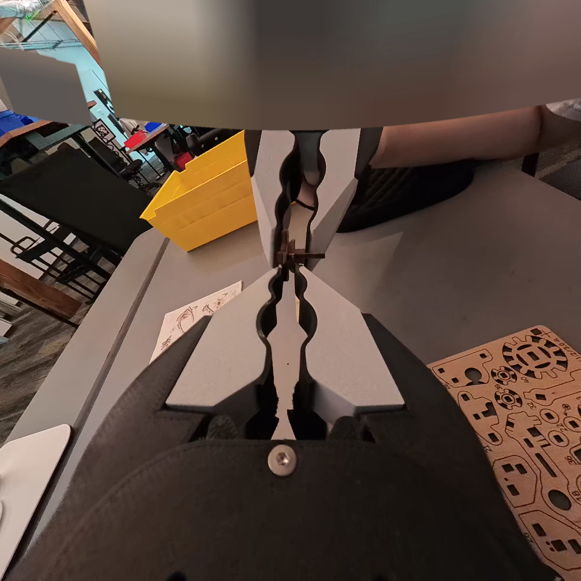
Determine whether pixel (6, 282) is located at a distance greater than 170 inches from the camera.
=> No
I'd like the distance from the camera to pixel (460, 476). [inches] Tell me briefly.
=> Pixel (460, 476) is at a depth of 2.0 inches.
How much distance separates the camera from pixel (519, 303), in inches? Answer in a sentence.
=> As far as I can tell, pixel (519, 303) is 7.3 inches from the camera.
